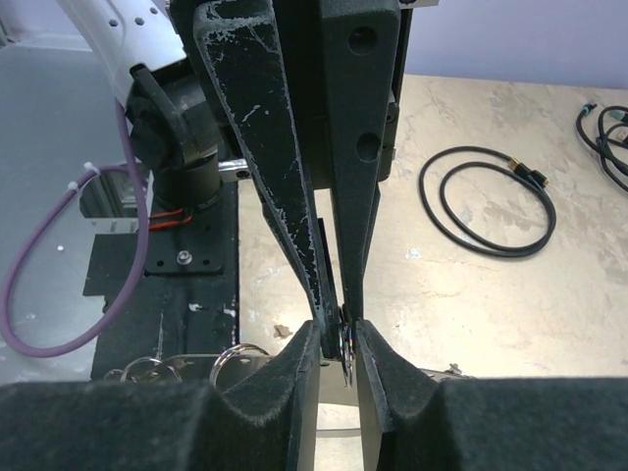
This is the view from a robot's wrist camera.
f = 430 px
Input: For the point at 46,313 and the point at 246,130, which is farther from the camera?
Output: The point at 46,313
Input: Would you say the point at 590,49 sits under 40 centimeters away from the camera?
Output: No
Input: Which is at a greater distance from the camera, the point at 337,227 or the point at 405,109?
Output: The point at 405,109
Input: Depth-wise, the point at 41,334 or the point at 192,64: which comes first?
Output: The point at 192,64
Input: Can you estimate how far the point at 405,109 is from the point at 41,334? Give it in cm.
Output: 49.8 centimeters
